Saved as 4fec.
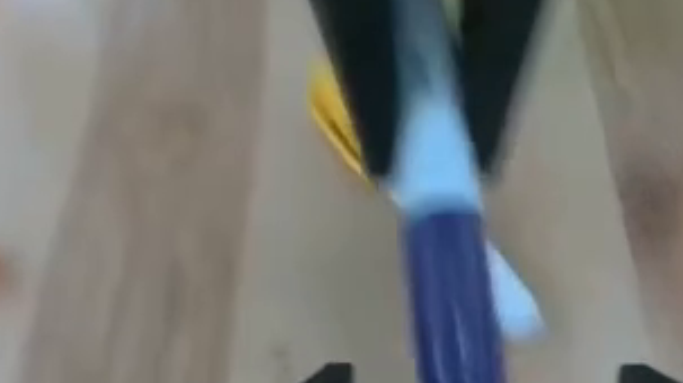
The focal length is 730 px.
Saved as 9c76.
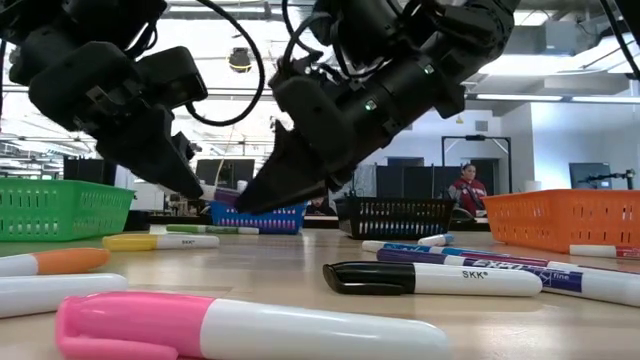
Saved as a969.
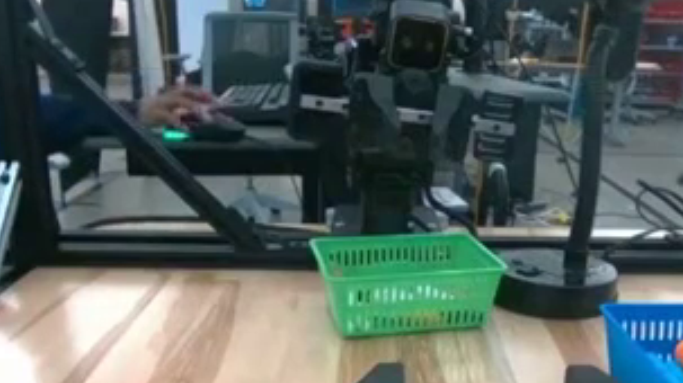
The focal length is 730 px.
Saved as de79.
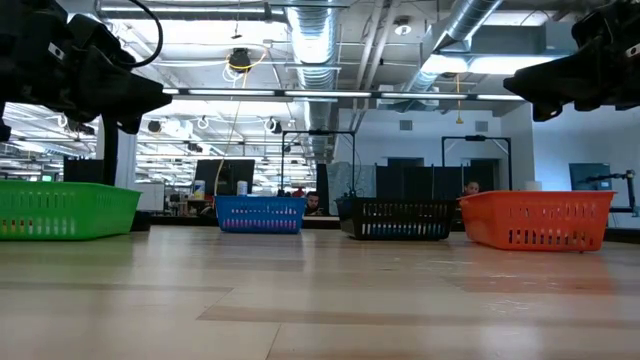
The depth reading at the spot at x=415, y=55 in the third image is 58.9 cm.
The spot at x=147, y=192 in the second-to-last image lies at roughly 99.1 cm from the camera.
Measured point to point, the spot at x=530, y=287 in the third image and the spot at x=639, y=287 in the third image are 14.4 cm apart.
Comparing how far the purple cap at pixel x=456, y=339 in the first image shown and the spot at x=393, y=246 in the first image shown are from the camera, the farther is the spot at x=393, y=246 in the first image shown.
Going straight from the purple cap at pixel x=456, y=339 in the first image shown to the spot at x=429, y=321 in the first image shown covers 0.5 cm.
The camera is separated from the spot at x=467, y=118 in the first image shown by 11.3 cm.
